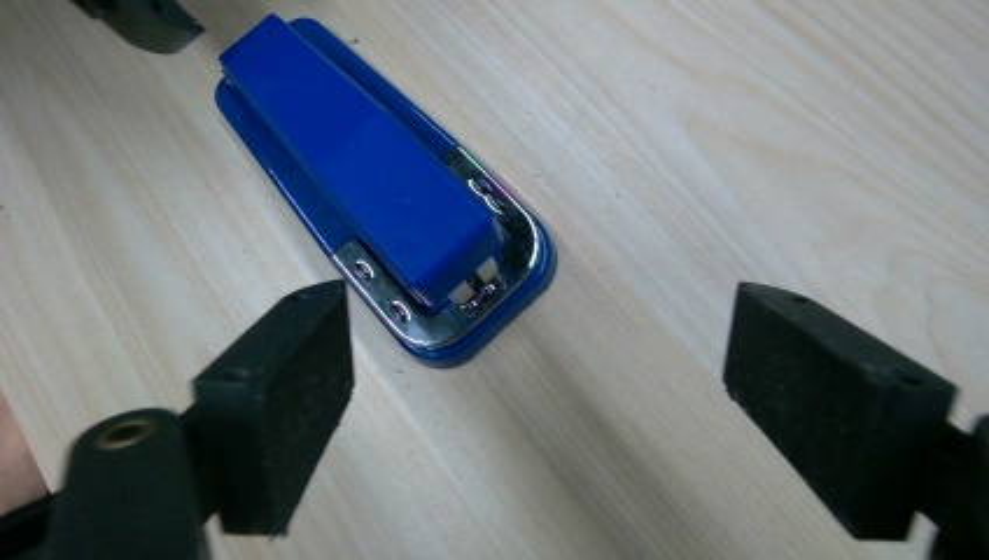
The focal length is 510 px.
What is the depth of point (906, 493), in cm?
6.4
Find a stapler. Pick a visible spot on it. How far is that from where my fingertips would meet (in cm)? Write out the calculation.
Where the fingertips would meet: at (533, 309), depth ~ 11.2 cm
Stapler: at (435, 241), depth ~ 10.4 cm
Forward = object depth - fingertip depth = 10.4 - 11.2 = -0.8 cm
Right of the fingertips ~ -2.1 cm
Down from the fingertips ~ -1.4 cm
Straight-line distance = sqrt(forward**2 + right**2 + down**2) = sqrt((-0.8)**2 + (-2.1)**2 + (-1.4)**2) = 2.6 cm
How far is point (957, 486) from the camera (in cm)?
6.0
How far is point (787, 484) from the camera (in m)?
0.14
